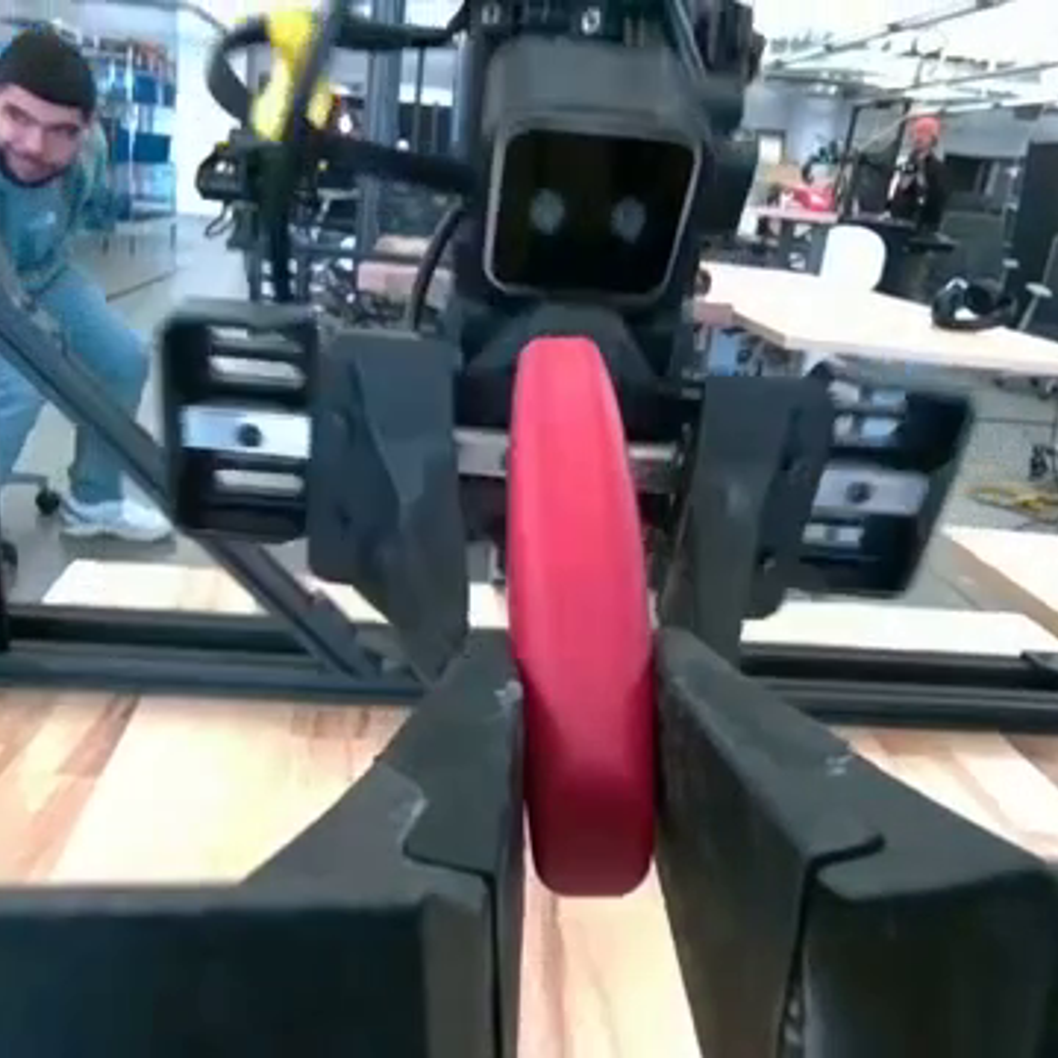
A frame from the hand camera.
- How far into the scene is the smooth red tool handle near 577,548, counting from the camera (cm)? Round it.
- 10 cm
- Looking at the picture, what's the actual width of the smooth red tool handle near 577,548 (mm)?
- 14 mm
